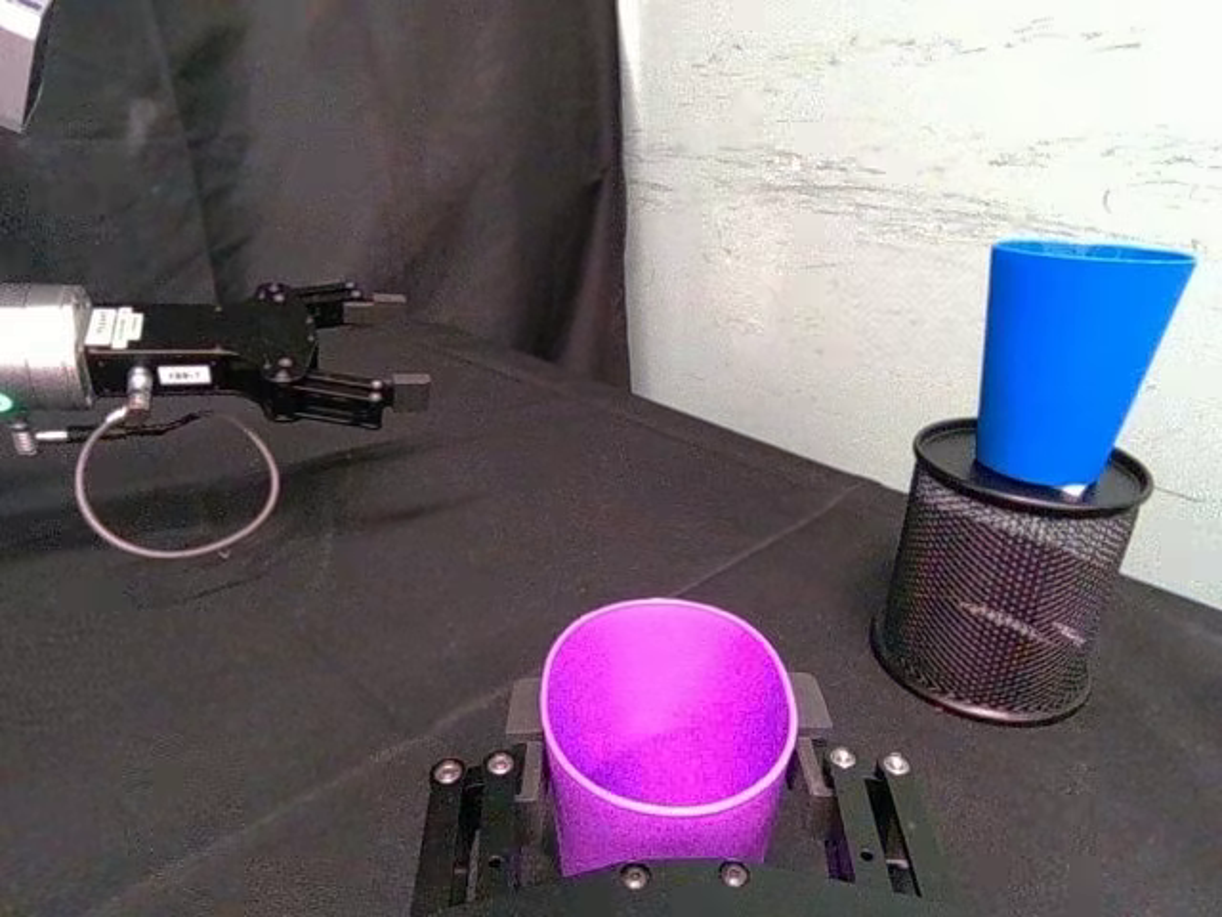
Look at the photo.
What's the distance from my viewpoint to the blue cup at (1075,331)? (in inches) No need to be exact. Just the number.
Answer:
10
